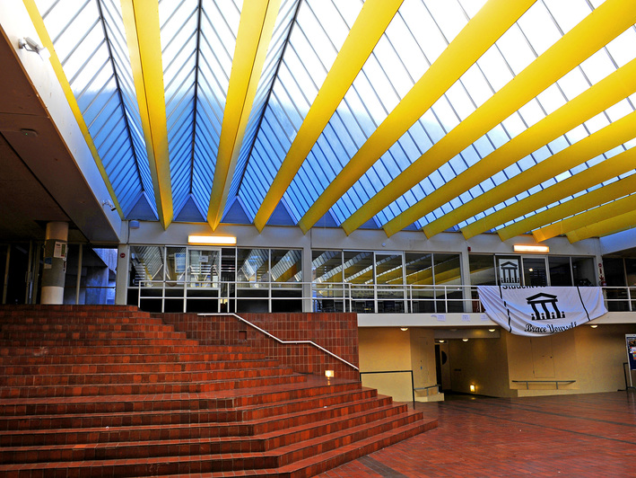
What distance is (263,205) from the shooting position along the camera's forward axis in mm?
17033

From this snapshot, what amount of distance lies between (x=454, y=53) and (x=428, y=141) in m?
5.39

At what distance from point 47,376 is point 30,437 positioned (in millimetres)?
2148

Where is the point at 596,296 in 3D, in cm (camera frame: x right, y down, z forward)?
(993, 206, 1861)

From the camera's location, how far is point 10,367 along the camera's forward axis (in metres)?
9.32

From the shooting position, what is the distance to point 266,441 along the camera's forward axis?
24.2ft

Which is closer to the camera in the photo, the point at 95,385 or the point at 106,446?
the point at 106,446

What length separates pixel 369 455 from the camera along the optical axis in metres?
8.63

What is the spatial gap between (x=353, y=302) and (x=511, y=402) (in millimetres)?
6379

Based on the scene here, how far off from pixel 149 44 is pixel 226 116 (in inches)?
106

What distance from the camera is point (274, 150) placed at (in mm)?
16467

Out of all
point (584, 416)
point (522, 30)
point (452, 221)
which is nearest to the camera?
point (522, 30)

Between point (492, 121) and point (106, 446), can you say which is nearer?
point (106, 446)

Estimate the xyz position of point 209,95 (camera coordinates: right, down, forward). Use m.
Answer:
(-2.56, -3.38, 12.43)

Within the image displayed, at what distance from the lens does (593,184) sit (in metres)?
13.9

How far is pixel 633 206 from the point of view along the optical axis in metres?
16.0

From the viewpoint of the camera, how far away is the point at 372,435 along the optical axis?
31.9 ft

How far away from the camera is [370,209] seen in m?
17.1

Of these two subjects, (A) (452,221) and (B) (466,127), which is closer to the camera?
(B) (466,127)

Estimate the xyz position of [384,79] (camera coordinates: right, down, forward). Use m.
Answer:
(1.44, -3.46, 11.40)

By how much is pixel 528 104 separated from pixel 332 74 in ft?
17.9

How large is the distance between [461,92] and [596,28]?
409cm

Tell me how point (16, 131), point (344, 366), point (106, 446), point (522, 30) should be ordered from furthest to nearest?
point (344, 366) > point (522, 30) > point (16, 131) > point (106, 446)
